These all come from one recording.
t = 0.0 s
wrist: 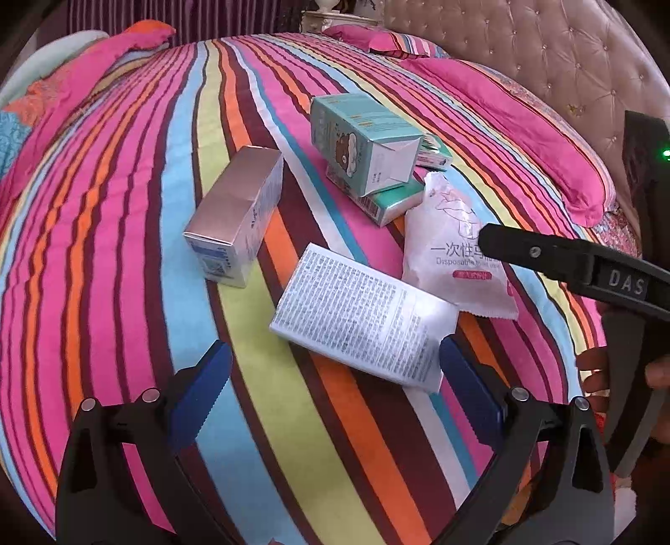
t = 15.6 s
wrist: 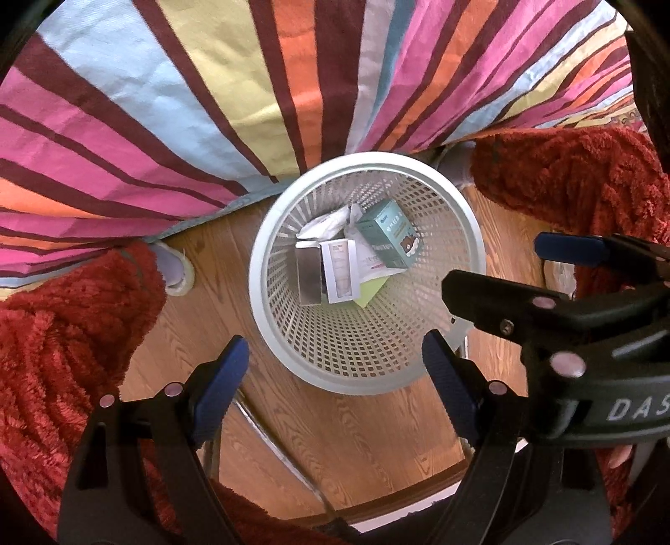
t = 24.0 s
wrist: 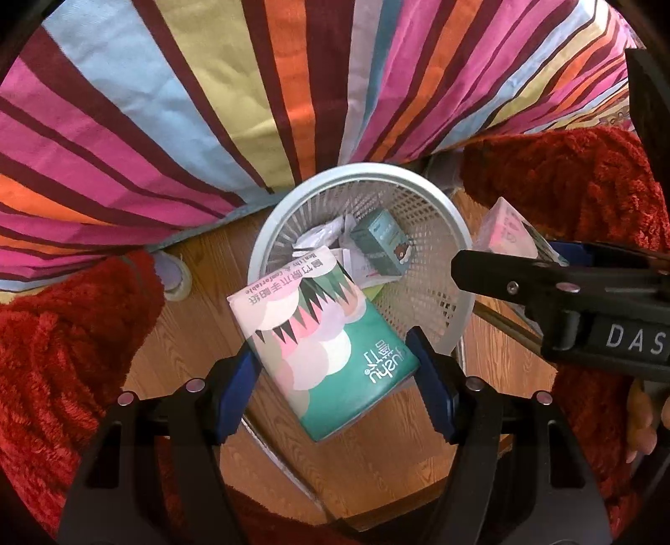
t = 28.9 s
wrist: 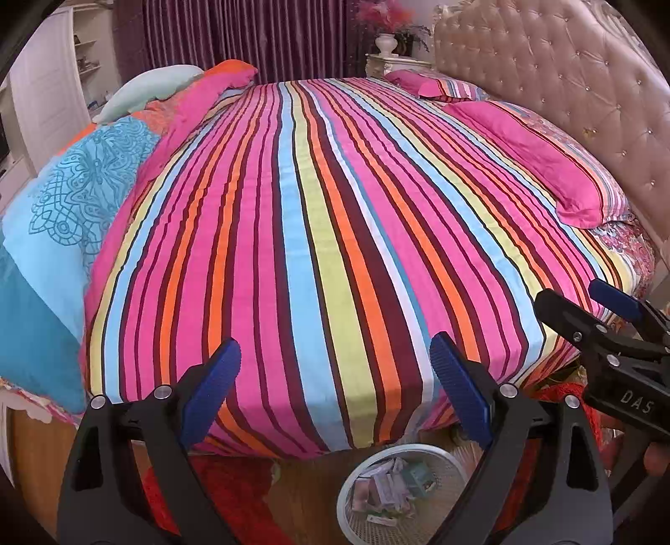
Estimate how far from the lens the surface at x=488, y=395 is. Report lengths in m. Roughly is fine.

The surface at x=488, y=395 sits about 0.06 m away.

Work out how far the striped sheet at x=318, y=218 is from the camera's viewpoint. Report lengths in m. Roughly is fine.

The camera is 0.36 m from the striped sheet at x=318, y=218.

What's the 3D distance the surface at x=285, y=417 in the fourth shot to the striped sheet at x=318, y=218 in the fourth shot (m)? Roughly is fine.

Estimated: 0.26 m.

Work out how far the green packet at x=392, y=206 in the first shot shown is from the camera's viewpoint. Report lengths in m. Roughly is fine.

It's 0.18 m away.

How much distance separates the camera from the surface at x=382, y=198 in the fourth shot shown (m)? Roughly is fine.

Its depth is about 0.40 m.

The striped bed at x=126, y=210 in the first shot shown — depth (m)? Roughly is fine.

0.16 m or so.

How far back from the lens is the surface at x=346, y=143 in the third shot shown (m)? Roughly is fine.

Roughly 0.21 m from the viewpoint.

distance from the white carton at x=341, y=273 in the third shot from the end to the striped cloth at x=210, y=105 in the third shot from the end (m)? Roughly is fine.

Just about 0.28 m.

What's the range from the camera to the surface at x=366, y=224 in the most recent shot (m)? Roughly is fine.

It's 0.36 m away.

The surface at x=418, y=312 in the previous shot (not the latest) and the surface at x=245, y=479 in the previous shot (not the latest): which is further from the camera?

The surface at x=245, y=479 in the previous shot (not the latest) lies farther out.

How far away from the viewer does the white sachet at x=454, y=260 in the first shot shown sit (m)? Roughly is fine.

Approximately 0.14 m.

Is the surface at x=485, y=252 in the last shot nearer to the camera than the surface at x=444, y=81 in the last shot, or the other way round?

The surface at x=485, y=252 in the last shot sits closer.

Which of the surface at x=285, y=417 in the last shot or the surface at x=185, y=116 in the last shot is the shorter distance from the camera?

Should be the surface at x=285, y=417 in the last shot.

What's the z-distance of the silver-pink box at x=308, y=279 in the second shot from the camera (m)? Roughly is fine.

That's 0.36 m.

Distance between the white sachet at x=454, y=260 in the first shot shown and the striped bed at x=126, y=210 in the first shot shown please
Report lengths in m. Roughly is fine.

0.26 m or so.

